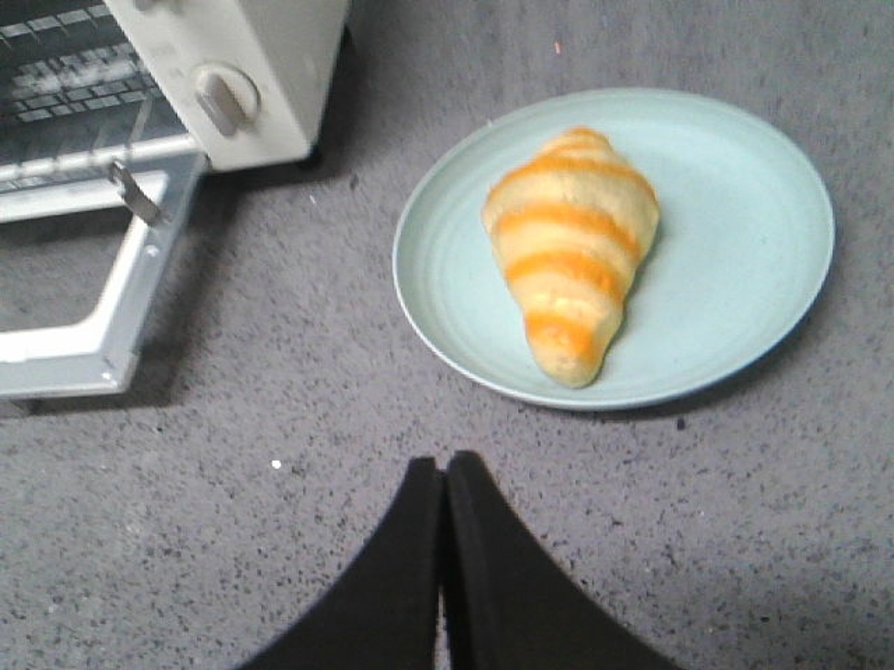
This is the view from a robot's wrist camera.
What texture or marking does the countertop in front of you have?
Speckled with light flecks
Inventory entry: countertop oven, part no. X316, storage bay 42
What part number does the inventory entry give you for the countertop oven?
X316
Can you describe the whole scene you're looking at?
A toy-like croissant with orange stripes rests on a pale blue-green plate on a speckled grey counter. At the top left is part of a white appliance with a knob and an open door, which looks like a toaster oven. Dark gripper fingers point in from the bottom of the view.
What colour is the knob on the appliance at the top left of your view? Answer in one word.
White
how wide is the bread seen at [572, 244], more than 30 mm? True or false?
true
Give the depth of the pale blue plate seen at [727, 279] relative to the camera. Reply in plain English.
The camera sees the pale blue plate seen at [727, 279] at a depth of 315 mm.
